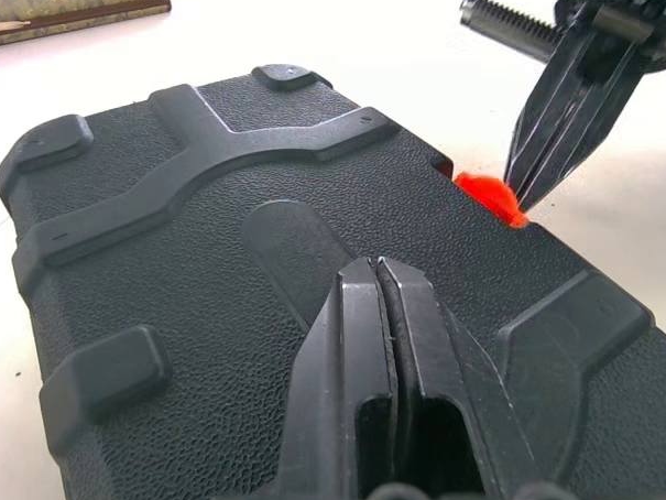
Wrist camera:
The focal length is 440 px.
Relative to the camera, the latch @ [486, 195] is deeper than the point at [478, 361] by 2.8 in.
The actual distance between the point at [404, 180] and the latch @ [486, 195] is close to 1.0 in.
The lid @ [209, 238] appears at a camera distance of 4.6 in.
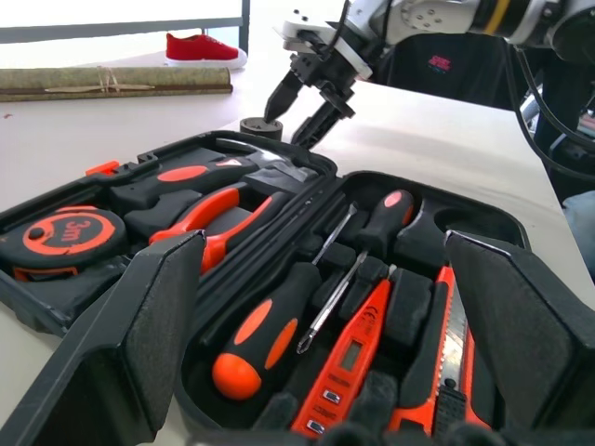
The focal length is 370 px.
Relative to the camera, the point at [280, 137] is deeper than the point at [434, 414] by 10.8 in.
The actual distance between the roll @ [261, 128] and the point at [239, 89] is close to 9.6 in.
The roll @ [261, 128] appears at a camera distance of 16.4 in.
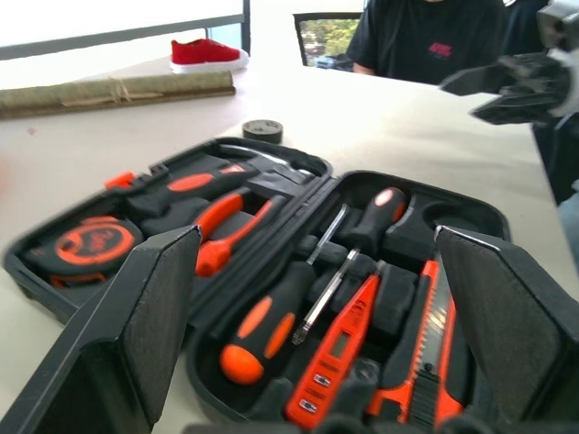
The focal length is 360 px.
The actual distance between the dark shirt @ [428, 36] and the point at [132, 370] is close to 44.7 in.
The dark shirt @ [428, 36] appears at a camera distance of 38.8 in.
